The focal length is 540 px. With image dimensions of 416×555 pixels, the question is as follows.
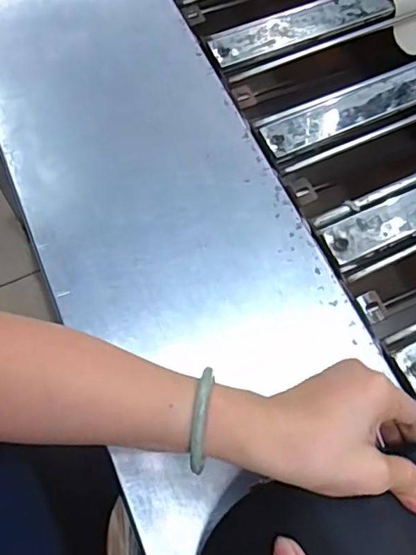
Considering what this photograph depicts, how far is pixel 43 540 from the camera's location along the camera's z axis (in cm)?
36.6

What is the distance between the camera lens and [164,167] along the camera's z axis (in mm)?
524

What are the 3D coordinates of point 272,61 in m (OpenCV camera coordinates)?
(0.078, -0.260, 0.625)

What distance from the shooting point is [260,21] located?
0.637 meters

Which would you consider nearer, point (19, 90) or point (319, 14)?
point (19, 90)

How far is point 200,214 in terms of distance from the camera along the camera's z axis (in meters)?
0.517

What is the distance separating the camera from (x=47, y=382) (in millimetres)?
323

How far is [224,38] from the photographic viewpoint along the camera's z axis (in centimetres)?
61.8

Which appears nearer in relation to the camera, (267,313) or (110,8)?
(267,313)

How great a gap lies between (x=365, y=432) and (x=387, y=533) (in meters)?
0.068

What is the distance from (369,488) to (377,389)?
0.053 m

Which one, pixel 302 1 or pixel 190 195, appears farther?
pixel 302 1

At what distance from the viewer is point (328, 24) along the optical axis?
2.126ft

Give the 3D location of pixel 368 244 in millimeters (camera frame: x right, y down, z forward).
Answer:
(161, -35, 556)

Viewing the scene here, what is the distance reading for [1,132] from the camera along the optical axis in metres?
0.530

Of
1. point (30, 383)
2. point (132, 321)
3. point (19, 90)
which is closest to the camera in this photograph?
point (30, 383)

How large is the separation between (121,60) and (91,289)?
253 millimetres

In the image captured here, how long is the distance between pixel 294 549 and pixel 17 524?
0.562 feet

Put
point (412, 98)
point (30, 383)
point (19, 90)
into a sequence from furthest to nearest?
point (412, 98)
point (19, 90)
point (30, 383)

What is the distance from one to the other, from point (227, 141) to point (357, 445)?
1.061 feet

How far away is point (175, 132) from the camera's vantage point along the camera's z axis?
53.5cm

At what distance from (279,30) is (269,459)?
1.676 feet

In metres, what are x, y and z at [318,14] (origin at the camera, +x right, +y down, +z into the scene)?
(0.140, -0.332, 0.652)
